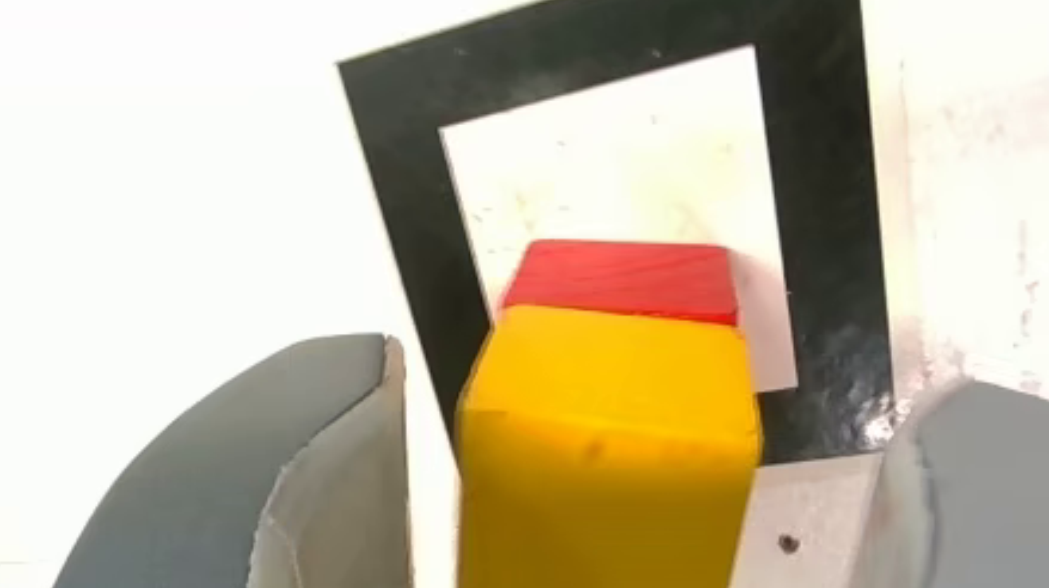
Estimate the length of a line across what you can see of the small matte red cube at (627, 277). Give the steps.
Real size ≈ 4.0 cm
Edges: (517, 270), (734, 285)
Size in pixels = √((734 - 517)² + (285 - 270)²) = 218 px
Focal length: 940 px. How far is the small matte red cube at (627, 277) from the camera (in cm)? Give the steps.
Depth = focal length · real size / size in pixels = 940 · 4.0 / 218 = 17.2 cm
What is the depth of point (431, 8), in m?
0.180
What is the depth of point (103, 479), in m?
0.261
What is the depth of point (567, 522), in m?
0.135
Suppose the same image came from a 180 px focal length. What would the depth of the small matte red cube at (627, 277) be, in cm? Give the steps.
Depth = focal length · real size / size in pixels = 180 · 4.0 / 218 = 3.3 cm
